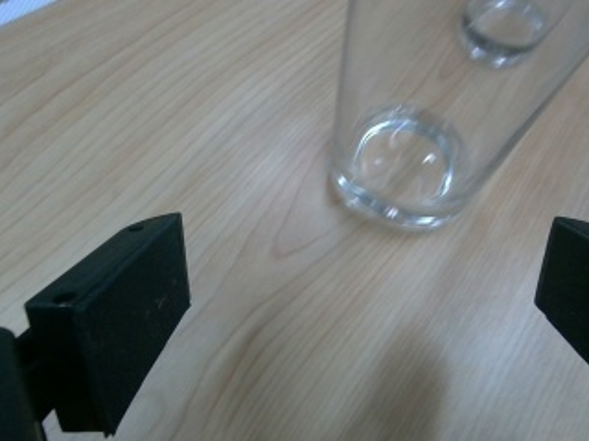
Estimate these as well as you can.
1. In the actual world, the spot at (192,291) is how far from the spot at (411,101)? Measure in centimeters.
11.5
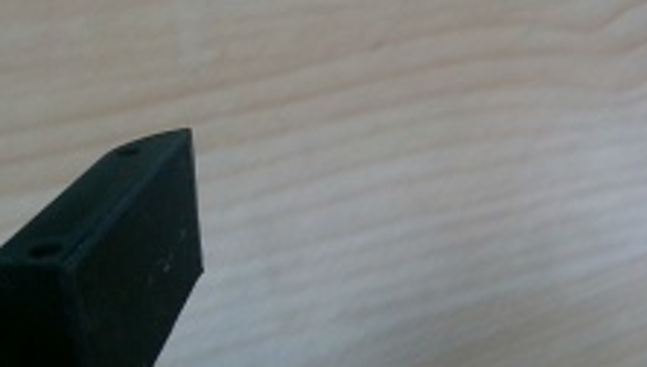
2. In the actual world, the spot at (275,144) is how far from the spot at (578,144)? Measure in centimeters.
8.2
